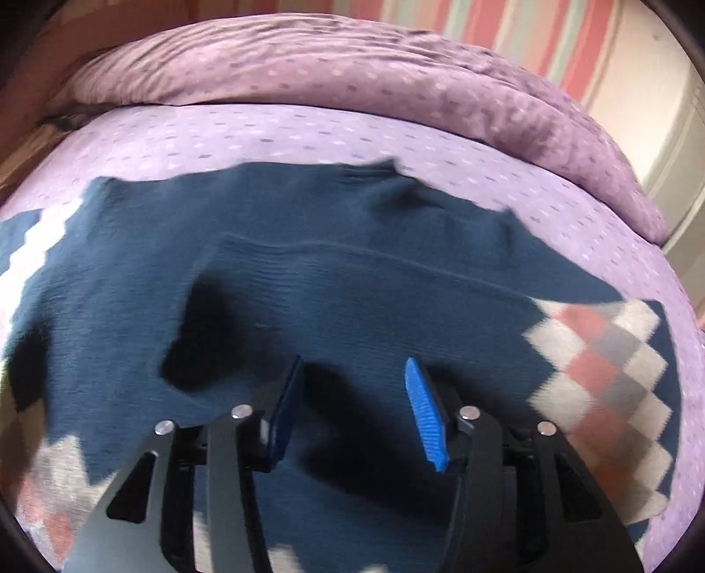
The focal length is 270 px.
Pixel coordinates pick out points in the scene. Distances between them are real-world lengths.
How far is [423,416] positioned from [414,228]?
0.138 m

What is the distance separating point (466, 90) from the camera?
12.29 inches

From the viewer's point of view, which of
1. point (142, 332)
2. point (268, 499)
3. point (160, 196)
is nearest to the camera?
point (268, 499)

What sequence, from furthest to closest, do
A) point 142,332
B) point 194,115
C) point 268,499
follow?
point 194,115 → point 142,332 → point 268,499

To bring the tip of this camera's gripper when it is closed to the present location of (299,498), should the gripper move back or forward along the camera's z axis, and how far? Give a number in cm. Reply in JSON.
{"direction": "back", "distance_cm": 3.6}

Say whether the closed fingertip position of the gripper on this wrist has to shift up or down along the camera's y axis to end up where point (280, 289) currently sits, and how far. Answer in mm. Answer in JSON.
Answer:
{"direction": "up", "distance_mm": 37}

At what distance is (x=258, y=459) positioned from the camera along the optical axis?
62 mm

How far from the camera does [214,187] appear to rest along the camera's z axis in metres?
0.188

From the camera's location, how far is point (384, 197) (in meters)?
0.198

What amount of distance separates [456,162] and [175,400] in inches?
13.95

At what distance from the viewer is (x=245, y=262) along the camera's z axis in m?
0.154

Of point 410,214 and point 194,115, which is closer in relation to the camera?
point 410,214

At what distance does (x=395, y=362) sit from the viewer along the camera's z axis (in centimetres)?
13.5

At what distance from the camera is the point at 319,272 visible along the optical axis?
15.8 cm

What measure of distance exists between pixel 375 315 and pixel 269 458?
0.099 metres

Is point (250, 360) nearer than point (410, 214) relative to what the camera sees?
Yes

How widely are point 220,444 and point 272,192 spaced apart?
0.579 feet

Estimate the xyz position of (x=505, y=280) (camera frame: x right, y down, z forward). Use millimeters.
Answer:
(112, -7, 177)

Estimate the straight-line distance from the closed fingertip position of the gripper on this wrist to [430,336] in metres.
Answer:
0.046

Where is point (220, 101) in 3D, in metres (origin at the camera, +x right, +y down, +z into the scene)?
(-0.233, -0.333, 0.353)

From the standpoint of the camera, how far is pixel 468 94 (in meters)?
0.314

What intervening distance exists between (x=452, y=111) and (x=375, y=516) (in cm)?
47.6

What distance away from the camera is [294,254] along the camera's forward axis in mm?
162

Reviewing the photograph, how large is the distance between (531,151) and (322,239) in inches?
17.61

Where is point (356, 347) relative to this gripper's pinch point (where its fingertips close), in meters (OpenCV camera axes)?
(0.001, -0.007, 0.008)

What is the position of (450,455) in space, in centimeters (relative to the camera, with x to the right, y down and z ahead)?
(2.8, 4.7, 6.3)

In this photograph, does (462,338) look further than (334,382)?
Yes
